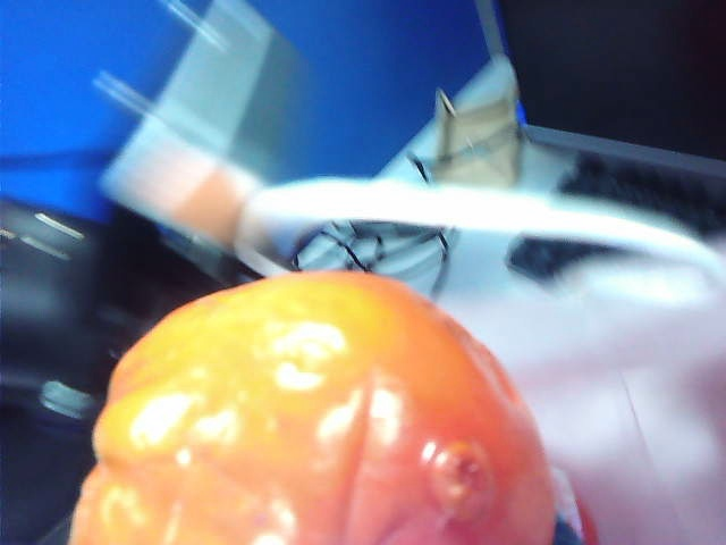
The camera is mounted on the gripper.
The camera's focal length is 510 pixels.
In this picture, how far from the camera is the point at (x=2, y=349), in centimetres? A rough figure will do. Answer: 14cm
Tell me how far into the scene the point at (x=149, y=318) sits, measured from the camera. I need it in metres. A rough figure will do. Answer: 0.14m
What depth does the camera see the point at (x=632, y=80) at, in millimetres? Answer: 309mm
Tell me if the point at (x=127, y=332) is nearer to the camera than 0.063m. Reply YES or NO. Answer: NO
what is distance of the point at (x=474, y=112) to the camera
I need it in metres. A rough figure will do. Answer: 0.64m
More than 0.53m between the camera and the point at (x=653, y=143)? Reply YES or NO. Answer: NO
